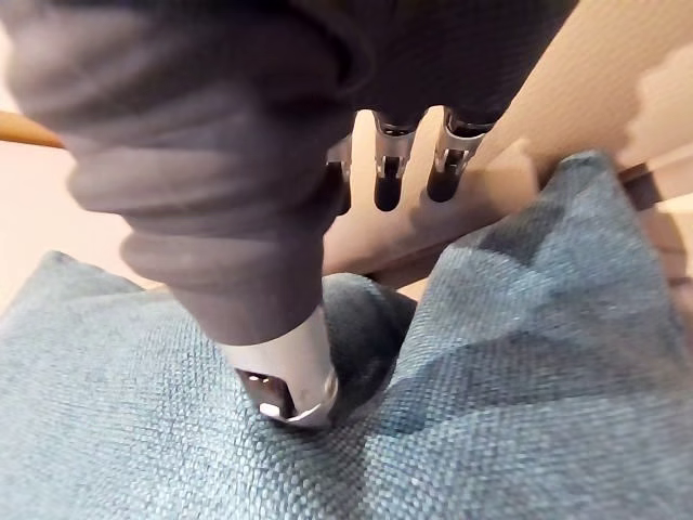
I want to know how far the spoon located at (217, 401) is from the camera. There isn't a spoon in this view.
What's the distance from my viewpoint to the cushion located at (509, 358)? 8.6 cm
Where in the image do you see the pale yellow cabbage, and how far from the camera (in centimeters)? This photo doesn't show any pale yellow cabbage.
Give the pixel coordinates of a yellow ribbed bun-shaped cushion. The camera can't see the yellow ribbed bun-shaped cushion from here.
